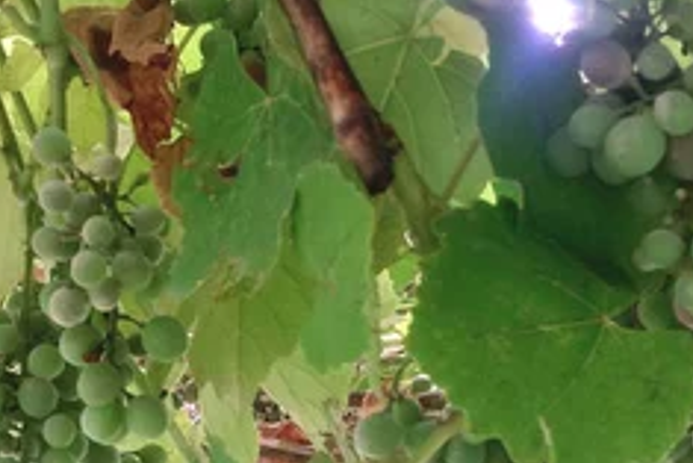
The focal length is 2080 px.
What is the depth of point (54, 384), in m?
0.79
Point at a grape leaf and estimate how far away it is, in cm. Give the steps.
Position in the image: (549, 352)
Edge pixels: (432, 260), (670, 446)
Size in pixels = √((670 - 432)² + (446 - 260)²) = 302 px
Physical size ≈ 9.4 cm
Distance from the camera = focal length × physical size / size in pixels = 2080 × 9.4 / 302 = 64.7 cm
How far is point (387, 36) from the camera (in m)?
0.82
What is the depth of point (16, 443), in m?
0.80
